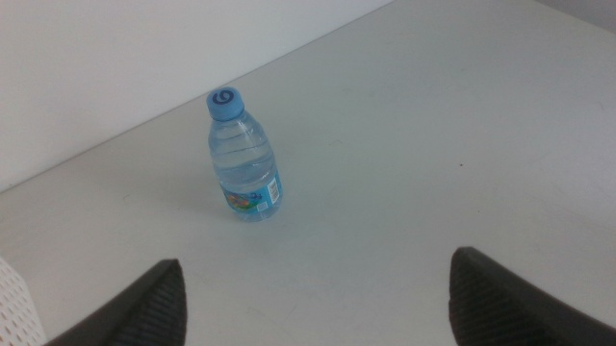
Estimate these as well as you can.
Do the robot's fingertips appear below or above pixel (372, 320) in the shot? The robot's fingertips appear above pixel (372, 320) in the shot.
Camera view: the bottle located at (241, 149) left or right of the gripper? Left for the bottle located at (241, 149).
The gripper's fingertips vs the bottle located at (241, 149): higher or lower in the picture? In the picture, the gripper's fingertips appear lower than the bottle located at (241, 149).
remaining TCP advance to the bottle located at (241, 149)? Around 11.8 in to go.
